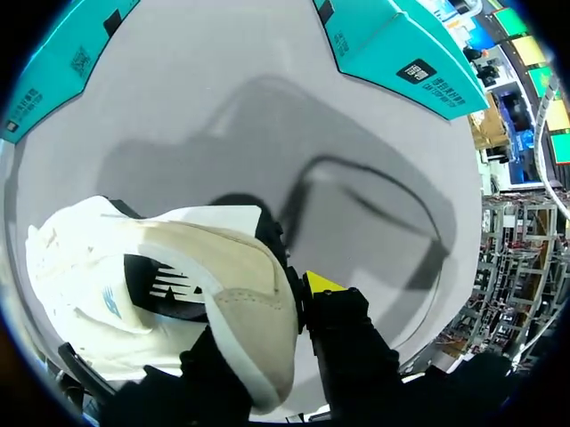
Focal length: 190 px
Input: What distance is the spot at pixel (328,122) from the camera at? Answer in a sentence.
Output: I'd estimate 0.213m.
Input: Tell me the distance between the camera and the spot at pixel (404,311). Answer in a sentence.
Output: The spot at pixel (404,311) sits about 0.257m away.
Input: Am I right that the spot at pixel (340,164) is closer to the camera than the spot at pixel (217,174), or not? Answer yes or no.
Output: No
